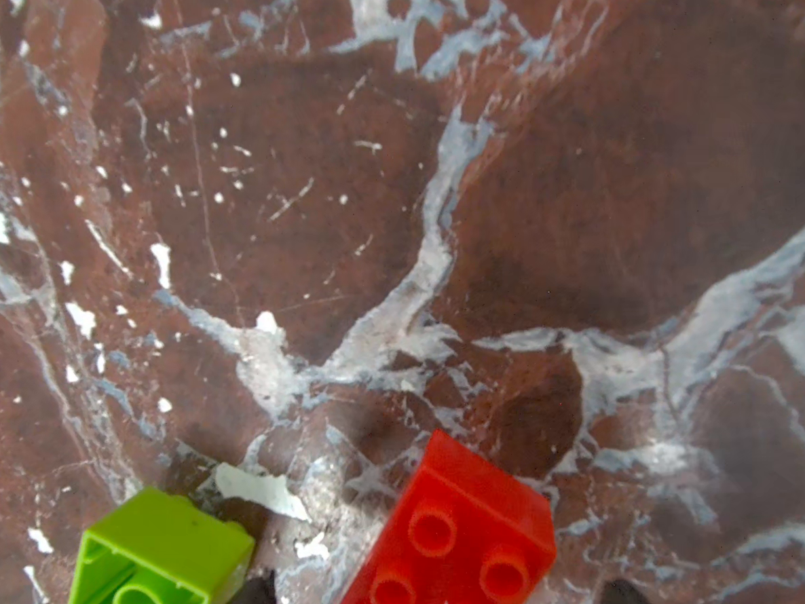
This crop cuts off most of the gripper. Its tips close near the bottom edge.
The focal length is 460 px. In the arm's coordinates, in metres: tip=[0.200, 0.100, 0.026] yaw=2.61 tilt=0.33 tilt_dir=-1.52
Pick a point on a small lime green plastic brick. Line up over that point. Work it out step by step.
Small lime green plastic brick: at (160, 560)
Spot straight below the gripper: (425, 600)
Offset right in the picture ≈ -0.059 m
Offset up in the picture ≈ 0.004 m
Picture right, in the arm's axes = (cos(yaw), sin(yaw)) = (cos(2.61), sin(2.61)) = (-0.862, 0.507)
Picture up, in the arm's axes = (-sin(yaw), cos(yaw)) = (-0.507, -0.862)
Move = offset right × picture right + offset up × picture up = -0.059 × (-0.862, 0.507) + 0.004 × (-0.507, -0.862) = (0.049, -0.033) m
New position = tip + move = (0.200, 0.100) + (0.049, -0.033) = (0.249, 0.067) m
Distance to move = √(0.049² + (-0.033)²) = 0.059 m
Lined up before the move (within 0.02 m)? 0.059 ≥ 0.02, so no
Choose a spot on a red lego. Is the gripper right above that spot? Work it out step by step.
Red lego: at (463, 551)
Spot straight below the gripper: (425, 600)
Offset right in the picture ≈ 0.007 m
Offset up in the picture ≈ 0.011 m
Picture right, in the arm's axes = (cos(yaw), sin(yaw)) = (cos(2.61), sin(2.61)) = (-0.862, 0.507)
Picture up, in the arm's axes = (-sin(yaw), cos(yaw)) = (-0.507, -0.862)
Move = offset right × picture right + offset up × picture up = 0.007 × (-0.862, 0.507) + 0.011 × (-0.507, -0.862) = (-0.012, -0.006) m
New position = tip + move = (0.200, 0.100) + (-0.012, -0.006) = (0.188, 0.094) m
Distance to move = √((-0.012)² + (-0.006)²) = 0.013 m
Lined up (within 0.02 m)? 0.013 < 0.02, so yes
